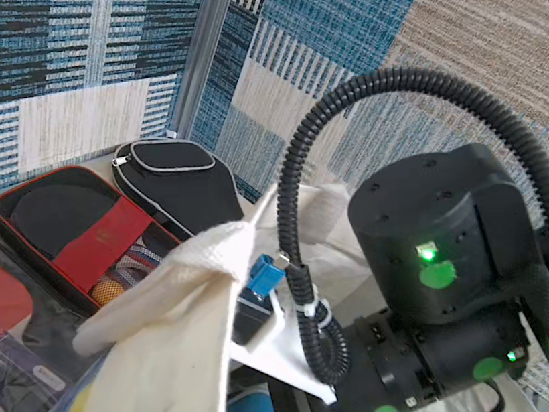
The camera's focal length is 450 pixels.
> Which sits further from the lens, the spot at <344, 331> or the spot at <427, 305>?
spot at <344, 331>
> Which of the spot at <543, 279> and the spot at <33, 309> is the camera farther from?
spot at <33, 309>
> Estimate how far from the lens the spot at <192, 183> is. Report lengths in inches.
28
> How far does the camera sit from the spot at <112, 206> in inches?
23
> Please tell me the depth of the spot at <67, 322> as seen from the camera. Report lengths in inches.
17
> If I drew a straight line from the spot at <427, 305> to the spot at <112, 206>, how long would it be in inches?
19
